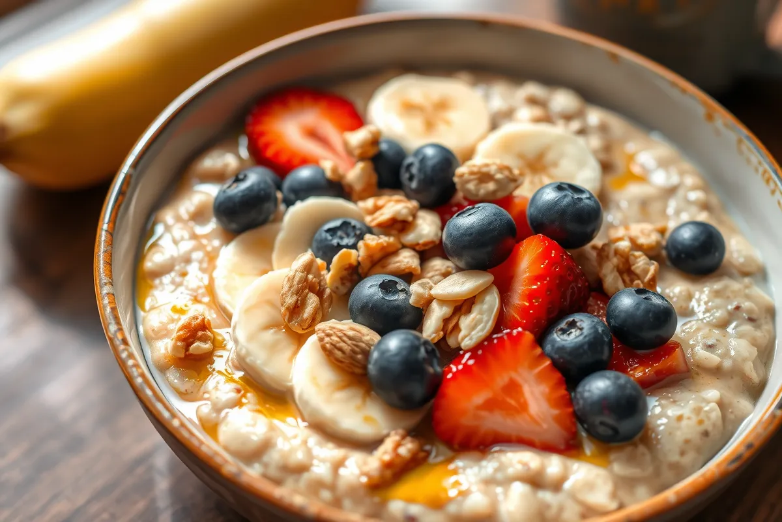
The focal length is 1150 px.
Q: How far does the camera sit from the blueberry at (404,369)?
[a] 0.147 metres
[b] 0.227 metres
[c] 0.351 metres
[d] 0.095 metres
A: [b]
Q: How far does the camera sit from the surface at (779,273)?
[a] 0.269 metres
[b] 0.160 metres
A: [a]
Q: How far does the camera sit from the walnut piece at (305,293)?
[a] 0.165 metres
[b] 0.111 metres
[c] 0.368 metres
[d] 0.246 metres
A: [d]
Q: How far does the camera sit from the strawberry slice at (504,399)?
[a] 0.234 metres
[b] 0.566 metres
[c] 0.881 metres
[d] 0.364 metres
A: [a]
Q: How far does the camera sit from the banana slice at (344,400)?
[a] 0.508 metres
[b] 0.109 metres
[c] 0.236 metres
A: [c]
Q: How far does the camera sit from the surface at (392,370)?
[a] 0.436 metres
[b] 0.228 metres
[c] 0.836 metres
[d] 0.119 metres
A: [b]
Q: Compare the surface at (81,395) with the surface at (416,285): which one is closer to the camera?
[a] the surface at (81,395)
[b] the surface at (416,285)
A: [b]
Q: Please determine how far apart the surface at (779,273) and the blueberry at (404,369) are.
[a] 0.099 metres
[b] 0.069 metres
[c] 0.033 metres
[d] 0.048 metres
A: [a]
